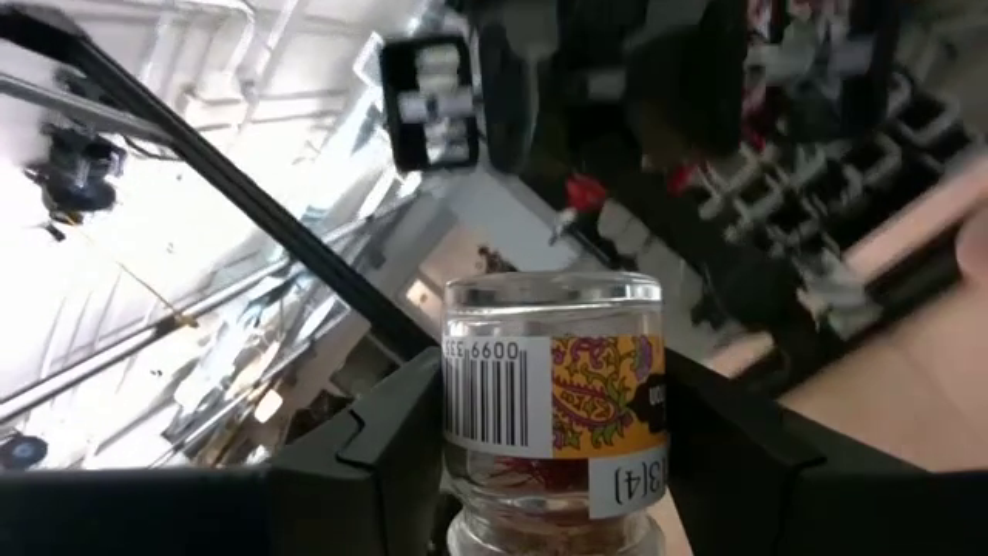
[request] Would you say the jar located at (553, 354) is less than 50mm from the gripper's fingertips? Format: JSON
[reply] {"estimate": true}
